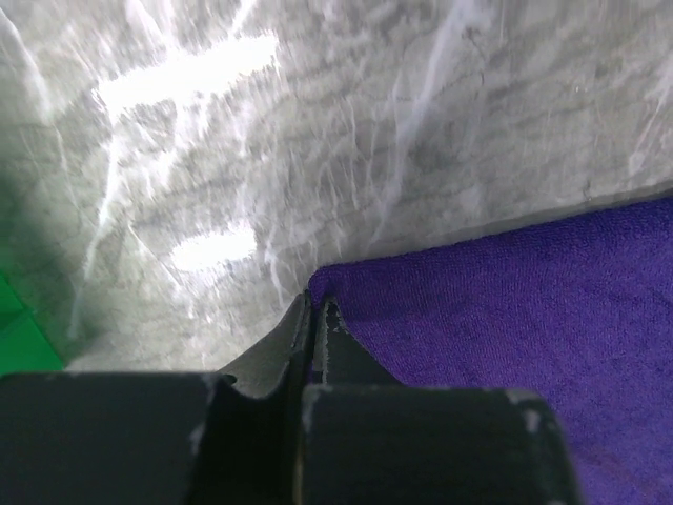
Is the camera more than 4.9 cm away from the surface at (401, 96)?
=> yes
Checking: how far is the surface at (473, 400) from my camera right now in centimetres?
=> 3.3 cm or so.
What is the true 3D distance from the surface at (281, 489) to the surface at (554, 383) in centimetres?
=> I'd say 14.1 cm.
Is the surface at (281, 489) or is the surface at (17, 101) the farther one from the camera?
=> The surface at (17, 101) is more distant.
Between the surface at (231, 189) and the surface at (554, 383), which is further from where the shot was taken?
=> The farther one is the surface at (554, 383).
